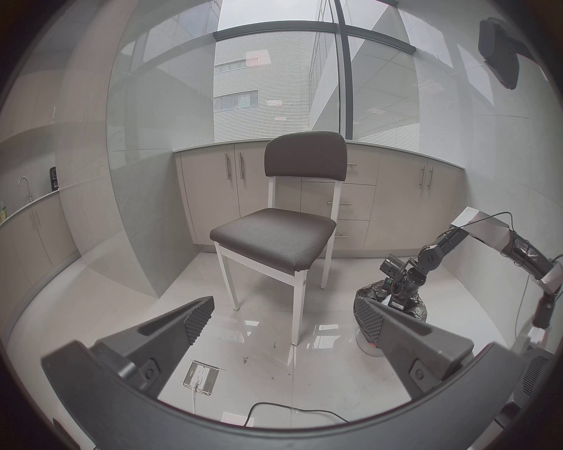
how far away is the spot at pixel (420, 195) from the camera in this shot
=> 777 mm
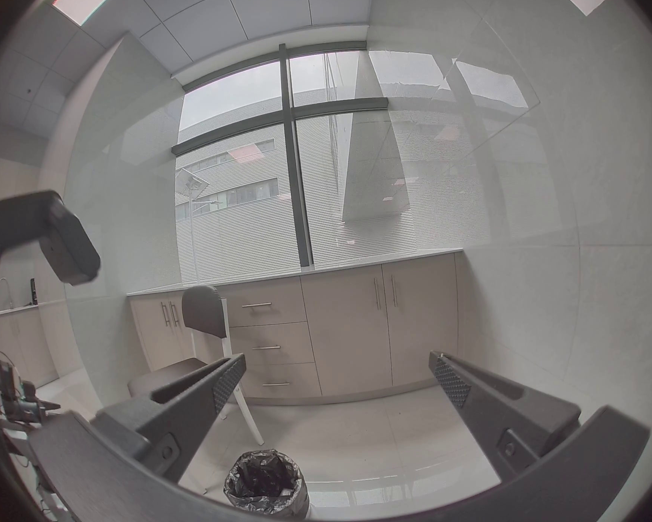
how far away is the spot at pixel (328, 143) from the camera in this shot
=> 1325 mm
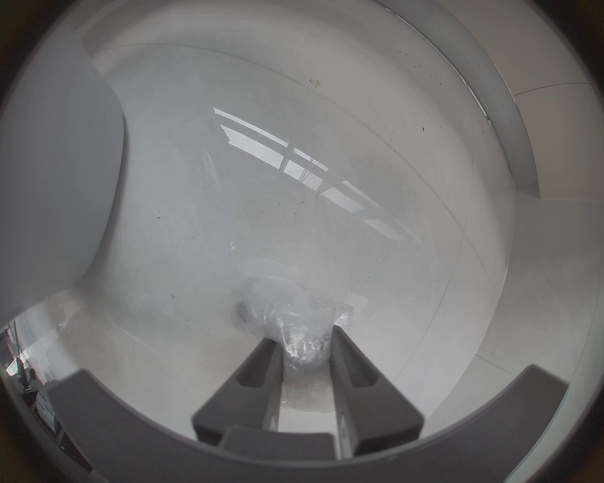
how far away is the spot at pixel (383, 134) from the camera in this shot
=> 126 mm
